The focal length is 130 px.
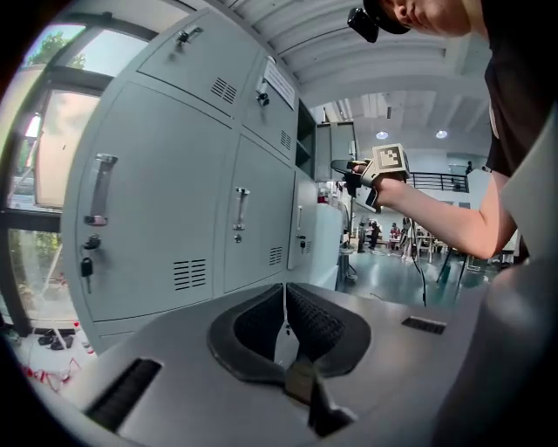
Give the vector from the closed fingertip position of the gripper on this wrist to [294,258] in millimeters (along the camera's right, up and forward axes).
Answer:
(54, -117, 464)

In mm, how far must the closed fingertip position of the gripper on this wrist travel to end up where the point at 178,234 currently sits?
229

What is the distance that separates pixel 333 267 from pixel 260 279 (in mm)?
921

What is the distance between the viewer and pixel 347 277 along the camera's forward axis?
1.955 metres

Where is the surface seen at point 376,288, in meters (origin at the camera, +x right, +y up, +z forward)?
(1.511, -1.071, 1.678)

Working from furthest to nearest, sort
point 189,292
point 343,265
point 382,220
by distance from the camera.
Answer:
1. point 382,220
2. point 343,265
3. point 189,292

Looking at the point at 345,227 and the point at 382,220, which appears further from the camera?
the point at 382,220

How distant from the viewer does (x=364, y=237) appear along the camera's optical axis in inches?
168.80

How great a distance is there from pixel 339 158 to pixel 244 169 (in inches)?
24.46

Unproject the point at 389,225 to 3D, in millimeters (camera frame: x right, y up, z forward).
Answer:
(3619, -164, 3658)

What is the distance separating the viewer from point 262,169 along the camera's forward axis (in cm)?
39.0

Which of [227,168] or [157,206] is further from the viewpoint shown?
[227,168]

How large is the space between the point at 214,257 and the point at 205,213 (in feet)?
0.337

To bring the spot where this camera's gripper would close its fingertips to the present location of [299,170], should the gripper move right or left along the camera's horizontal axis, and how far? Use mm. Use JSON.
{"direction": "right", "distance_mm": 79}

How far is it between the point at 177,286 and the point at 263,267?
26.4cm

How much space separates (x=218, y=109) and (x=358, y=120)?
5.236 meters

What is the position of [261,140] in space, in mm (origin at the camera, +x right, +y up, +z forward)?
(-58, 253, 374)

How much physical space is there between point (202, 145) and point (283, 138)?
33.4 cm

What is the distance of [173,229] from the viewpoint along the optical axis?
20.7 cm

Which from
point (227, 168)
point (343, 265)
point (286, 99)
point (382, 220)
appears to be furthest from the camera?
point (382, 220)

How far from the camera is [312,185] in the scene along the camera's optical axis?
0.707 m

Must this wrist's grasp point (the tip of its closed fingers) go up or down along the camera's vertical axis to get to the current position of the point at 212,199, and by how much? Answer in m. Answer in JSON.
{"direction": "up", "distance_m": 0.100}

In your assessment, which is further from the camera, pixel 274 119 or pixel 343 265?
pixel 343 265

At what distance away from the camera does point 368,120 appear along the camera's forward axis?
3.271 meters

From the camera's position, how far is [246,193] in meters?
0.346

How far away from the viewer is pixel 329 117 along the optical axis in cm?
349.8

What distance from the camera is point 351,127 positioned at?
2.199 ft
